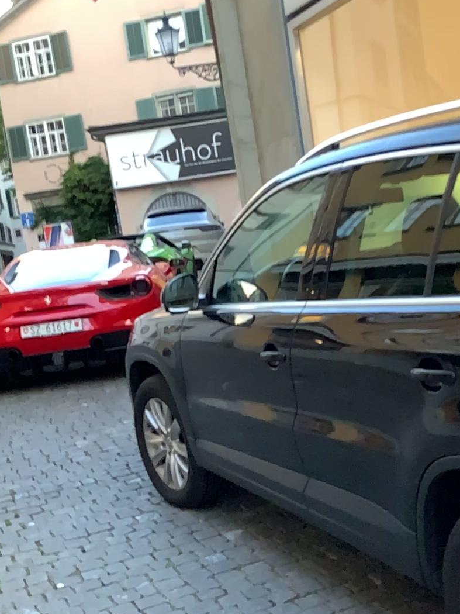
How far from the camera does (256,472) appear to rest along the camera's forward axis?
355 centimetres

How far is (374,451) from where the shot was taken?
2697 mm

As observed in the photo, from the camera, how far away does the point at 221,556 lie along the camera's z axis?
3867 millimetres

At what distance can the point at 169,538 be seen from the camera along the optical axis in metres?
4.13

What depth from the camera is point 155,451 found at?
454 centimetres

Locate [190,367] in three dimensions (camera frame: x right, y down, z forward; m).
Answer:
(-0.16, 0.25, 3.91)

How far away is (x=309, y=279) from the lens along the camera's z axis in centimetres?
307

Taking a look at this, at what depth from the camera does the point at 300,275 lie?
3094 millimetres

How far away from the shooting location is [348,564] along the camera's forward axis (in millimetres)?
3608

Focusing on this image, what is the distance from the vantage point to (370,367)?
2657 mm
